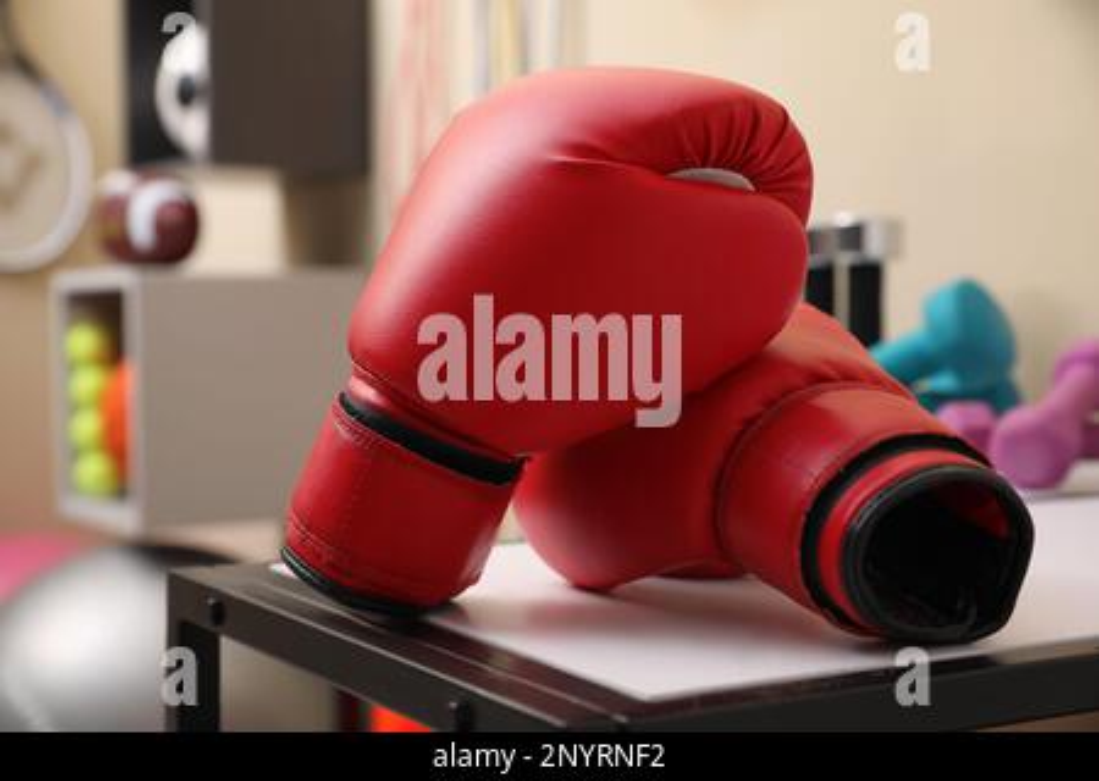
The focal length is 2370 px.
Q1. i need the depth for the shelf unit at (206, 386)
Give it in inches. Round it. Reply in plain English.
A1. The shelf unit at (206, 386) has a depth from the camera of 138 in.

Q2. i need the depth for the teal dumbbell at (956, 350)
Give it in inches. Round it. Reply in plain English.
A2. The teal dumbbell at (956, 350) has a depth from the camera of 88 in.

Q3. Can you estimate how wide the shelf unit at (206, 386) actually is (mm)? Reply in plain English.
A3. The real-world width of the shelf unit at (206, 386) is close to 429 mm.

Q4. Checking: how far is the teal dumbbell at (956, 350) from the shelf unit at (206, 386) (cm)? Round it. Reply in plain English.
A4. The Euclidean distance from the teal dumbbell at (956, 350) to the shelf unit at (206, 386) measures 154 cm.

